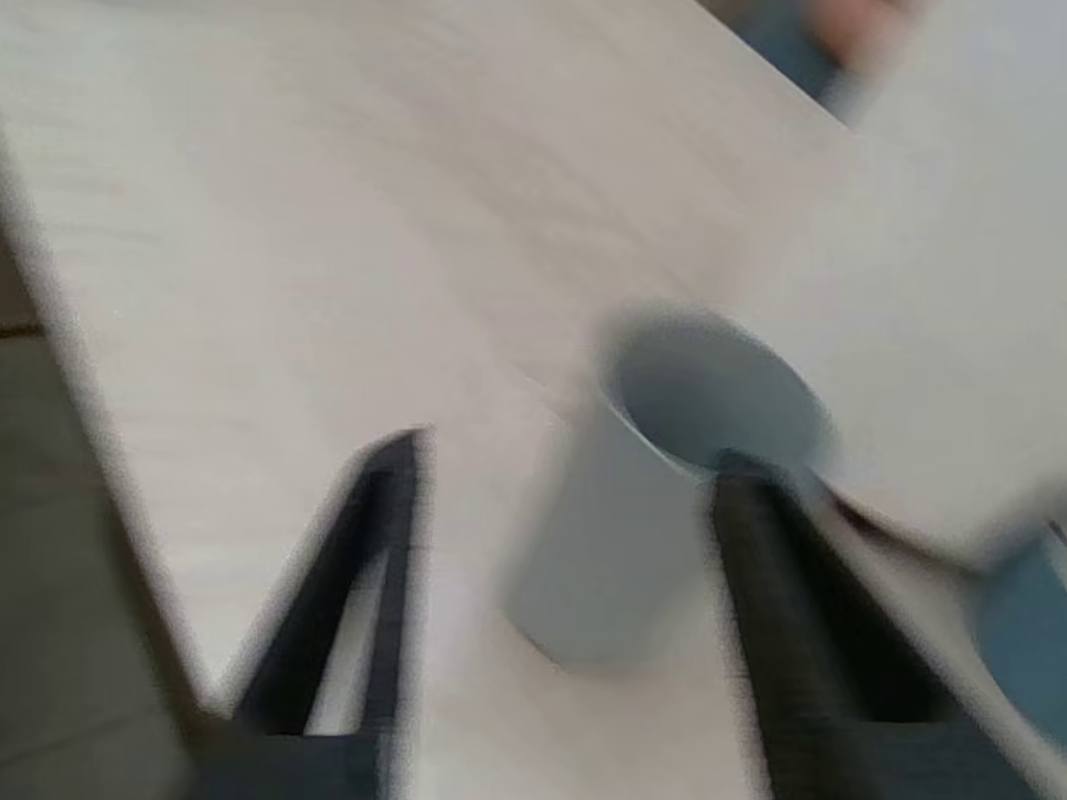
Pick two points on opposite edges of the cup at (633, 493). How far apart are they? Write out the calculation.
Physical size ≈ 13.3 cm
Opposite edges: (521, 631), (758, 341)
Size in the image = √((758 − 521)² + (631 − 341)²) = 375 px
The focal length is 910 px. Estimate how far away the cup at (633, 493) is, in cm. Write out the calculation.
Depth = focal length × physical size / size in the image = 910 × 13.3 / 375 = 32.3 cm
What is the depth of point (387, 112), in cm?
59.6
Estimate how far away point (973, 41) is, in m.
0.337
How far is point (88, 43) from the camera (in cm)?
54.9
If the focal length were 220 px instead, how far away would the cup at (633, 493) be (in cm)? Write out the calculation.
Depth = focal length × physical size / size in the image = 220 × 13.3 / 375 = 7.8 cm
